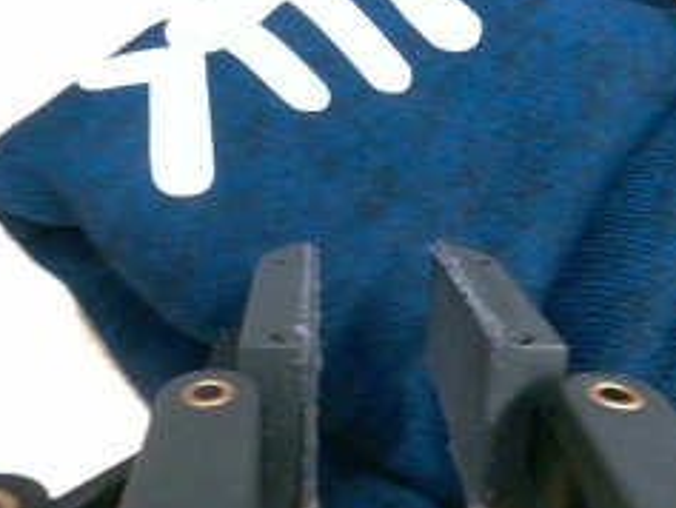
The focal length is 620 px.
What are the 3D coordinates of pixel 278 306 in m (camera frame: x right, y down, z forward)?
(-0.008, 0.007, 0.083)

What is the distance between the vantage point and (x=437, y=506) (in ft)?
0.372

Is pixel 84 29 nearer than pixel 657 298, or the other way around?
pixel 657 298

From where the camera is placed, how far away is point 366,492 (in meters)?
0.115

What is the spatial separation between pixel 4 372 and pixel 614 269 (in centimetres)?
14.6

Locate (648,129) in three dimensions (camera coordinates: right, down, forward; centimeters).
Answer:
(7.7, -3.1, 15.6)

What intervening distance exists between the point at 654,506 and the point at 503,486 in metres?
0.027

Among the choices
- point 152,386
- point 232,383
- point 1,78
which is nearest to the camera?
point 232,383

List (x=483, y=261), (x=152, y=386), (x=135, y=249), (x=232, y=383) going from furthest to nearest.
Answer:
(x=152, y=386) → (x=135, y=249) → (x=483, y=261) → (x=232, y=383)

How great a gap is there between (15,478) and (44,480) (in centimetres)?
9.0

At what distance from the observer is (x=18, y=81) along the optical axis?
198 millimetres

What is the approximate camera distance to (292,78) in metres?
0.142

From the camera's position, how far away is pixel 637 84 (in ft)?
0.521

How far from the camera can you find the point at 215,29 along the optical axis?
0.465 ft

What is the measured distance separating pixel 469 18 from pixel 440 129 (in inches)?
1.39

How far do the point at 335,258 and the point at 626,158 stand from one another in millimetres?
83

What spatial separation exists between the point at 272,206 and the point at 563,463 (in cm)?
7.4

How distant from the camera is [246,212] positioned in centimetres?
12.2

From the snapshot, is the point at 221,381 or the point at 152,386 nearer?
the point at 221,381

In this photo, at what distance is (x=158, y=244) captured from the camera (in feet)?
0.392

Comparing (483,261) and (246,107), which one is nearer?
(483,261)

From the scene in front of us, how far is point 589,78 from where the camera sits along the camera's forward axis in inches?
6.16

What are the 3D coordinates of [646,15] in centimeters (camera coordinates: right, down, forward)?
(8.3, -6.4, 16.9)
